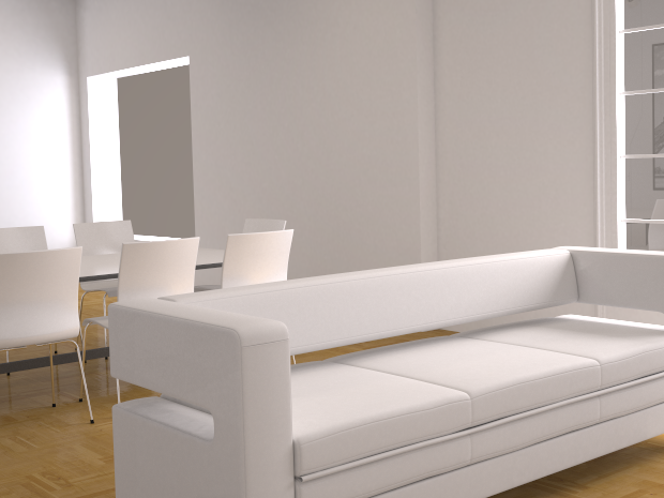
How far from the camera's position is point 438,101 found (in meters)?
7.28

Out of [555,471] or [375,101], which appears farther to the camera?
[375,101]

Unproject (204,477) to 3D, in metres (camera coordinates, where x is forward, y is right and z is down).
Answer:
(2.83, -0.38, 0.68)

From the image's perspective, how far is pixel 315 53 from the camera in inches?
317

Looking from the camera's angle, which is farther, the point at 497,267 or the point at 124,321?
the point at 497,267

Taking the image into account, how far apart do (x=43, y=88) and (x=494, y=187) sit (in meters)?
6.49

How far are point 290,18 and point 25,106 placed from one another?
4332 mm

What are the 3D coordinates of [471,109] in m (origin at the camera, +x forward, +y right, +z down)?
(7.03, 1.03, -1.03)

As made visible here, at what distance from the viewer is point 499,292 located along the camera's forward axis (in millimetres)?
4305

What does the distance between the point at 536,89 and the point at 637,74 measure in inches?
29.5

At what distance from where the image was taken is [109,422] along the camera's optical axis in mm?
4920

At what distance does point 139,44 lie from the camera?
10.3 metres

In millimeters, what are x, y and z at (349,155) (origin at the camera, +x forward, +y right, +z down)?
(7832, 144, -770)

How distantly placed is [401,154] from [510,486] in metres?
4.24

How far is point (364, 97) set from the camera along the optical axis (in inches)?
301

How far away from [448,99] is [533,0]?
101cm

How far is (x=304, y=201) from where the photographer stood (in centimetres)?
833

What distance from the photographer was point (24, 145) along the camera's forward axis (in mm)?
11108

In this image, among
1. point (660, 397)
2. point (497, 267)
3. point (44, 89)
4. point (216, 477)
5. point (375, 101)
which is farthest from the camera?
point (44, 89)

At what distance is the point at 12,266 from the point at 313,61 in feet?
13.7

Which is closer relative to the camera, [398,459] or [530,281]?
[398,459]

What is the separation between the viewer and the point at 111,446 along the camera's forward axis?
4498 millimetres

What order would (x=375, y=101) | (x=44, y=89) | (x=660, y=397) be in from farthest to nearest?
(x=44, y=89) → (x=375, y=101) → (x=660, y=397)
